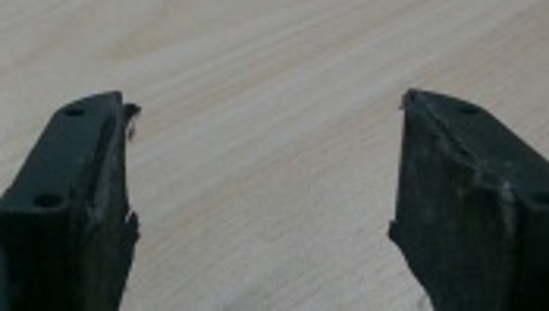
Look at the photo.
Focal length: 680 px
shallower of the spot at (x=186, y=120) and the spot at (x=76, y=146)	spot at (x=76, y=146)
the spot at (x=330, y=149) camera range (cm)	16.6
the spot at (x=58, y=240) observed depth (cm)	7.0
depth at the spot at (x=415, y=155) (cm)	9.9
